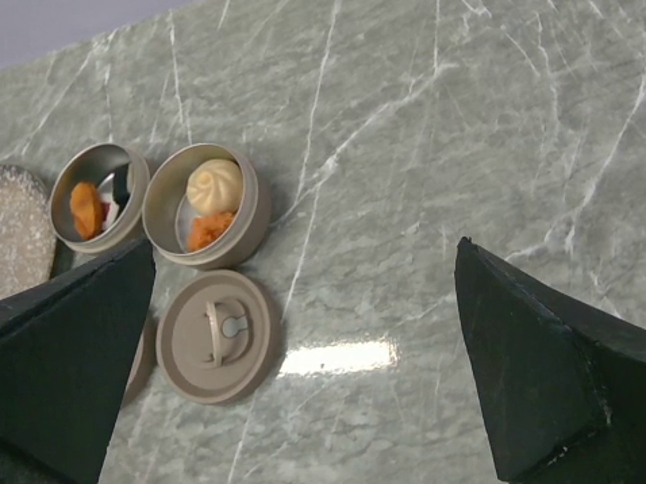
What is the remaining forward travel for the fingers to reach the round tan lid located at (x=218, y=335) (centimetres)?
10.6cm
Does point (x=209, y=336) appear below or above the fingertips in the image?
below
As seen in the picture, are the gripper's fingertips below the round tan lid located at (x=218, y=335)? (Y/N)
N
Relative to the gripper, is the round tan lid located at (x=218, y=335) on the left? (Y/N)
Y
